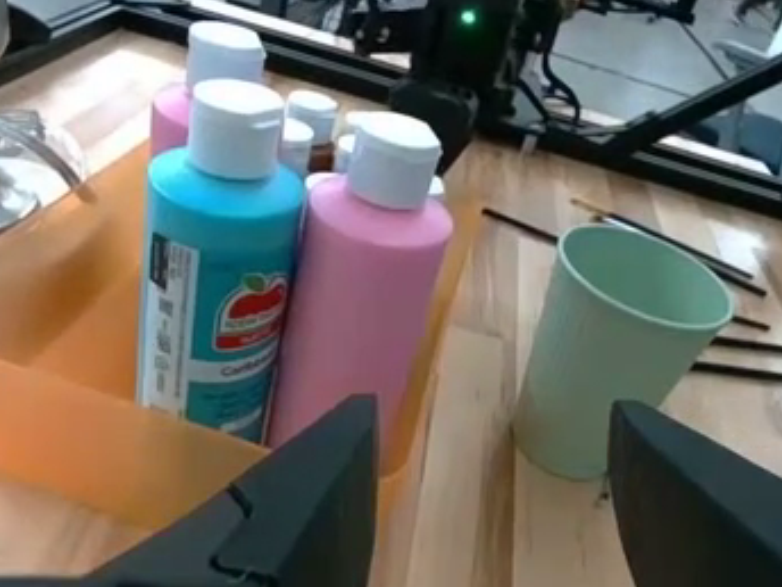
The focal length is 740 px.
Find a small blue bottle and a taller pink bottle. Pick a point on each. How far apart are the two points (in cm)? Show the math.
Small blue bottle: pixel (226, 196), depth ≈ 22.1 cm
Taller pink bottle: pixel (376, 226), depth ≈ 22.9 cm
Offset in the image plane ≈ 4.5 cm
Depth offset = 22.9 − 22.1 = 0.8 cm
Total distance = √(offset in the image plane² + depth offset²) = √(4.5² + 0.8²) = 4.6 cm
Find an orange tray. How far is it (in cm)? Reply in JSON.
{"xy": [19, 328], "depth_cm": 32.3}
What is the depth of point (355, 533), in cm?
8.8
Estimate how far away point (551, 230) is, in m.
0.597
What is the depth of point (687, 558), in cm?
8.0
